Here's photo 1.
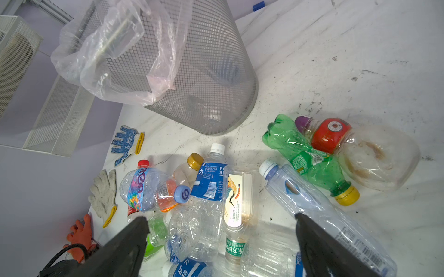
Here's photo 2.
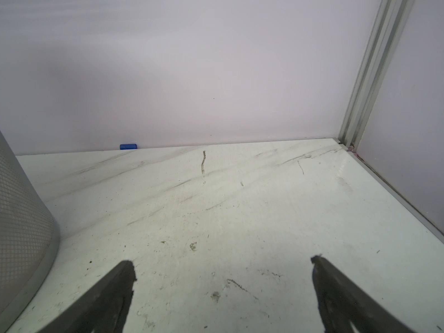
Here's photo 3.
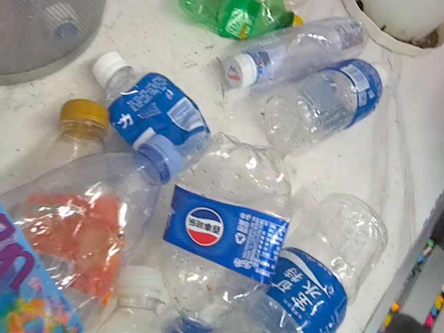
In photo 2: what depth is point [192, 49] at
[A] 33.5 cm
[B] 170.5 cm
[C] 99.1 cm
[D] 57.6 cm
A

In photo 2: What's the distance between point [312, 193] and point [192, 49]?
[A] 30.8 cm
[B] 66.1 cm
A

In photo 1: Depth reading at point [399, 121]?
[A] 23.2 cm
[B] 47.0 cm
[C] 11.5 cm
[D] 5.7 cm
A

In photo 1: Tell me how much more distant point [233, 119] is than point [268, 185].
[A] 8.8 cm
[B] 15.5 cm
A

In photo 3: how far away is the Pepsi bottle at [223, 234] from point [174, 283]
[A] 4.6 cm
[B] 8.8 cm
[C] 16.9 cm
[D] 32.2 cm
A

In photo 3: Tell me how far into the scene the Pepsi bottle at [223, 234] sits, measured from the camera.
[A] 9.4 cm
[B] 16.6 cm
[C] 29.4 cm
C

